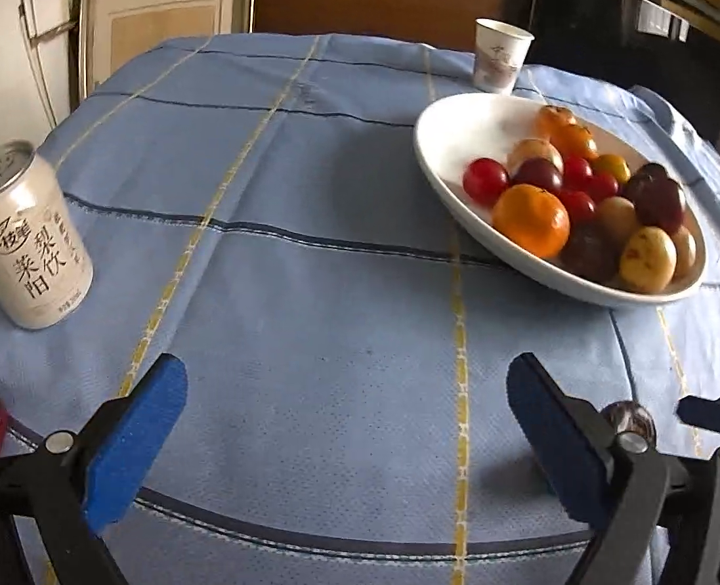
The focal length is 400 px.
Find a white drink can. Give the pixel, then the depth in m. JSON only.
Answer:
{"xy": [23, 235], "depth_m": 0.135}

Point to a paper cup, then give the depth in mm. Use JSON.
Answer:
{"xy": [499, 55], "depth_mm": 390}

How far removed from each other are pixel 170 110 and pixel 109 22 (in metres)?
1.114

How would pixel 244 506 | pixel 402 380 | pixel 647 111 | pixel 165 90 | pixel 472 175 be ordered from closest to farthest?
1. pixel 244 506
2. pixel 402 380
3. pixel 472 175
4. pixel 165 90
5. pixel 647 111

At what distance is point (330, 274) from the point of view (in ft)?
0.737

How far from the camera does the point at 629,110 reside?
485 millimetres

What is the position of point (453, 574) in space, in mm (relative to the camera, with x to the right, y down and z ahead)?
(38, 115, 130)

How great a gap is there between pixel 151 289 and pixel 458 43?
4.084 feet

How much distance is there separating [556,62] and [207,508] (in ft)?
4.462

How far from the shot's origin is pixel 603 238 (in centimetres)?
22.3

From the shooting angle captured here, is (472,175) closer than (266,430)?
No

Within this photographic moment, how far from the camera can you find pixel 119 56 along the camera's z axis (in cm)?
99.1

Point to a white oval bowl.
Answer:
(434, 142)

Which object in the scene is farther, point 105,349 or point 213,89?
point 213,89

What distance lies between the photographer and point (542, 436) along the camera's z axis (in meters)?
0.090

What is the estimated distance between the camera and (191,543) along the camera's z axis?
128 mm

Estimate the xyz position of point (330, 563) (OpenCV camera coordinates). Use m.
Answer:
(-0.010, 0.106, 0.131)

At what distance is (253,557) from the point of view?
129 millimetres

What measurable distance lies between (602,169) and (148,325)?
1.112ft

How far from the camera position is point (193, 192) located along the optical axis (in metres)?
0.258
